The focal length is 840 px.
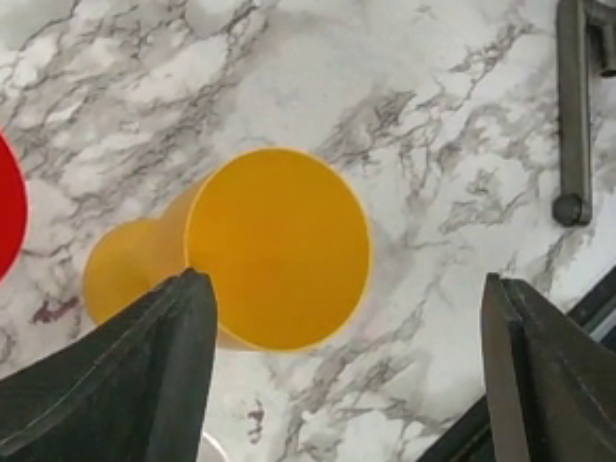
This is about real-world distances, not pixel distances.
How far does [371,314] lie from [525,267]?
0.144 m

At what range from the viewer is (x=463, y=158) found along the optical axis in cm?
60.8

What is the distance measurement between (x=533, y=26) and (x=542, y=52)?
0.022m

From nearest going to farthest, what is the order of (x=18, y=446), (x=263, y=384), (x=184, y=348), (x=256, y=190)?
(x=18, y=446), (x=184, y=348), (x=256, y=190), (x=263, y=384)

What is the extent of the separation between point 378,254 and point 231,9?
18.6 cm

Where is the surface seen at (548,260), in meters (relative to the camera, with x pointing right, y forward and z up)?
(0.187, 0.636, -0.023)

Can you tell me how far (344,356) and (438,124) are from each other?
18.3 centimetres

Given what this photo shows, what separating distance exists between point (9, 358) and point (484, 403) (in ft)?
1.046

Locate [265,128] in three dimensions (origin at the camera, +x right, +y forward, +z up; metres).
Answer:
(-0.026, 0.532, 0.065)

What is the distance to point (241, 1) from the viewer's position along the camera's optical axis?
1.752 feet

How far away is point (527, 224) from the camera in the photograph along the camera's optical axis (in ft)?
2.070

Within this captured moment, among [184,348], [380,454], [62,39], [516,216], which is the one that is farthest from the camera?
[516,216]

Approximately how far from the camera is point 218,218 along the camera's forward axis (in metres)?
0.391

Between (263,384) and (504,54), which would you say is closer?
(263,384)

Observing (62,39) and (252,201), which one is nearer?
(252,201)

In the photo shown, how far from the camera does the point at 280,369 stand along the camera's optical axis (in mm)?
516

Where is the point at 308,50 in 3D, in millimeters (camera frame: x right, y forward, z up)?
(0, 554, 121)

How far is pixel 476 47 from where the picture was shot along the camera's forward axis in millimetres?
628

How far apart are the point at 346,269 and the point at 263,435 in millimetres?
180

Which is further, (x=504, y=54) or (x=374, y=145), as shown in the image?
(x=504, y=54)

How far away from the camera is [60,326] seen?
18.01 inches

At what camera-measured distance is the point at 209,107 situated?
1.686ft

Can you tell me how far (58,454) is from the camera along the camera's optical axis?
0.280 ft
